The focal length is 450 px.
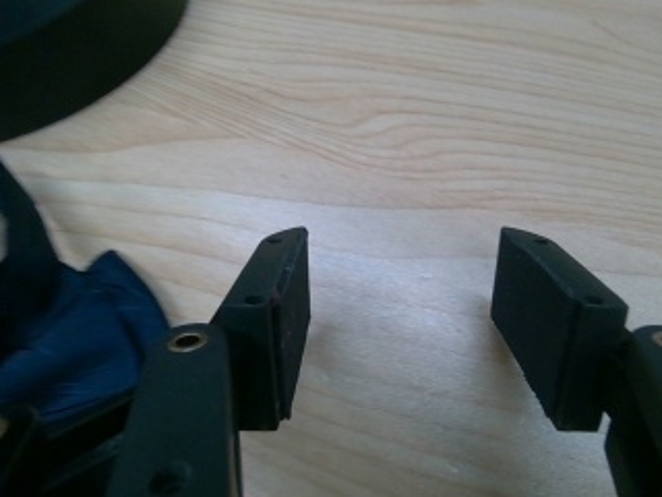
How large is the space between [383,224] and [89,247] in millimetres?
86

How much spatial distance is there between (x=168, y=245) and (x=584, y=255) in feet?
0.381

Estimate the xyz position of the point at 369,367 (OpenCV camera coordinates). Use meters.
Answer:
(0.009, 0.029, 0.109)

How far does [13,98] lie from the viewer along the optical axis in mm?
152

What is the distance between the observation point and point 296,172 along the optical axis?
0.462 ft

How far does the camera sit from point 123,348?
115mm

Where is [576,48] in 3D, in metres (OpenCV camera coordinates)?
(0.088, -0.072, 0.155)

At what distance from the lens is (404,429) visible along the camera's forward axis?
10.1 cm

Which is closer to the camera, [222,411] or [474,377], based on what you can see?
[222,411]

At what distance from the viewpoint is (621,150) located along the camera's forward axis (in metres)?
0.131

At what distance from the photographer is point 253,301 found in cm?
7.2

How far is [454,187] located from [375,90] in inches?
1.92

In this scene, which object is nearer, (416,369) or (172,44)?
(416,369)

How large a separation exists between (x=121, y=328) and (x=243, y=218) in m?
0.043

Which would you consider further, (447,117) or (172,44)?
(172,44)

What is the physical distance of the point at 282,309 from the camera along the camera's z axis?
7.4 cm

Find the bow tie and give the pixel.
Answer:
[19,319]

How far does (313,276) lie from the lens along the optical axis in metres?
0.123
